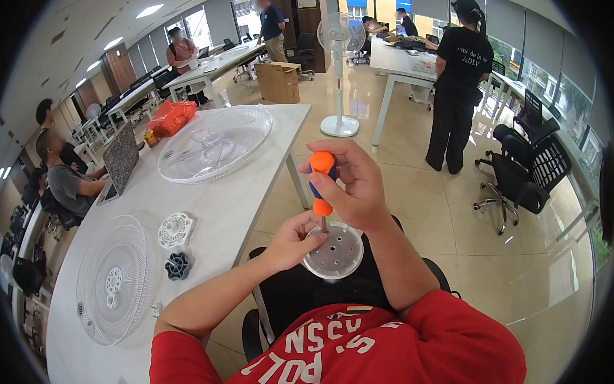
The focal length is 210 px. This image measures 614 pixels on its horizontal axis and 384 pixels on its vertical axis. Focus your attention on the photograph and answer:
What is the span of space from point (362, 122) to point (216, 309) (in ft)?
7.066

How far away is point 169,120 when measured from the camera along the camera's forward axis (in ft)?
2.833

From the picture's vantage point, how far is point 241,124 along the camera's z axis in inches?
30.41

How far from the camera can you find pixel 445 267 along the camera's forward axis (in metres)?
1.061

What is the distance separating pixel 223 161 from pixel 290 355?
0.587 meters

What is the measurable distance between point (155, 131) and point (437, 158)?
7.011 ft

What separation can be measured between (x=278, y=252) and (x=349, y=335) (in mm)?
187

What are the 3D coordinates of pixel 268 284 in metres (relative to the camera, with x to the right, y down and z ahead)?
(-0.115, 0.277, 0.564)

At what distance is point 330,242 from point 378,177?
0.171 m

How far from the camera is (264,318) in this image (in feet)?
1.650

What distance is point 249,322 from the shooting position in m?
0.502

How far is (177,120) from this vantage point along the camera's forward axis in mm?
882

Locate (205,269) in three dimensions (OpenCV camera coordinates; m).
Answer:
(-0.236, 0.180, 0.413)

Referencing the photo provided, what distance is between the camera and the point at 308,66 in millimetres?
3744

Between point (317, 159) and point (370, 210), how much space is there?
0.089 meters

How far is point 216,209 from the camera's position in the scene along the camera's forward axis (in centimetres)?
53.0

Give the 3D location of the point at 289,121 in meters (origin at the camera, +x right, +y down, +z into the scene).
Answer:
(-0.068, -0.281, 0.789)

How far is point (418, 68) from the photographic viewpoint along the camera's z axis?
56.53 inches
